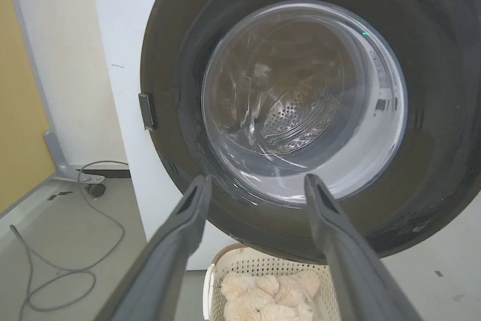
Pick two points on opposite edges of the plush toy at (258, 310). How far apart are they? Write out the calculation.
Real span ≈ 17.1 cm
Edges: (224, 310), (312, 312)
Span in the image = √((312 − 224)² + (312 − 310)²) = 88 px
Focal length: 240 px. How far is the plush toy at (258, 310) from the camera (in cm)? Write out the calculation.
Depth = focal length × real span ÷ span in the image = 240 × 17.1 ÷ 88 = 46.6 cm
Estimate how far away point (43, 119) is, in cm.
88.5
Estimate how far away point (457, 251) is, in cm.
78.6
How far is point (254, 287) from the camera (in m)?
0.495
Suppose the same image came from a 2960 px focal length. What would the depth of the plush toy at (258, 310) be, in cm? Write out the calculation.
Depth = focal length × real span ÷ span in the image = 2960 × 17.1 ÷ 88 = 575.2 cm
